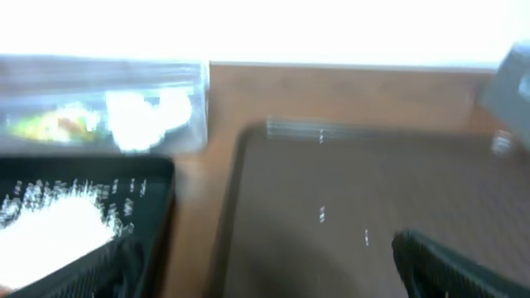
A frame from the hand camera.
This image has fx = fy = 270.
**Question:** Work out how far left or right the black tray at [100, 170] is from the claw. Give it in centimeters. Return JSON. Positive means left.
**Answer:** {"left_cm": 18.8}

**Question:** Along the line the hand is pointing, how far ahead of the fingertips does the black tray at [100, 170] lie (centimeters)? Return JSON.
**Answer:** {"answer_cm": 19.0}

